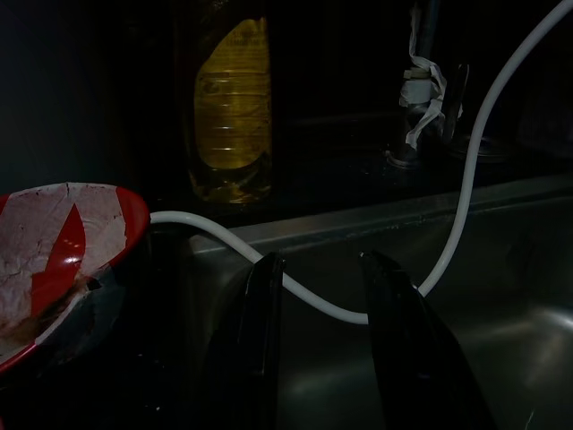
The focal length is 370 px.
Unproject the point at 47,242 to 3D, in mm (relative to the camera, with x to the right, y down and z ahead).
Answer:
(-176, 20, 259)

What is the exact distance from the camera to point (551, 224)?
0.46m

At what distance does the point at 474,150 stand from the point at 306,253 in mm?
209

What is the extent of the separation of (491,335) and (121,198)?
19.50 inches

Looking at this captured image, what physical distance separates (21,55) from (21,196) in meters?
0.09

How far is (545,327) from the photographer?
505 millimetres

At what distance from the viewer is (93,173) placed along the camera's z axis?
28.2 cm

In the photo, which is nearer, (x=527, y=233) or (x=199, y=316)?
(x=199, y=316)

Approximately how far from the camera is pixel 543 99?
1.561 ft

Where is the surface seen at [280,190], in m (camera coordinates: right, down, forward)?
(-0.012, -0.027, 0.400)

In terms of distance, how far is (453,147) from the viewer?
1.544 ft

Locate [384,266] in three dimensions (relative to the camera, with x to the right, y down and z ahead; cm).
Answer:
(2.4, 1.4, 9.6)

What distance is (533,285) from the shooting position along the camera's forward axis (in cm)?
50.2

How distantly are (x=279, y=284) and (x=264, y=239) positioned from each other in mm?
266

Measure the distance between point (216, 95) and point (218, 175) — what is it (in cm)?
7.8

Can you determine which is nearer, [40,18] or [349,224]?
[40,18]

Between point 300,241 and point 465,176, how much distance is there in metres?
0.20

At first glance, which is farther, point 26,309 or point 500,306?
point 500,306

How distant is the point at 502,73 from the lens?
0.34 metres

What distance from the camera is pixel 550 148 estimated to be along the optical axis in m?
0.49

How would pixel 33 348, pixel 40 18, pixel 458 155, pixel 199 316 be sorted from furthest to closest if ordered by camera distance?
pixel 458 155 → pixel 199 316 → pixel 40 18 → pixel 33 348

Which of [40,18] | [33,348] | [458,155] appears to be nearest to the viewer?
[33,348]

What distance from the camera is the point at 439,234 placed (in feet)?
1.38
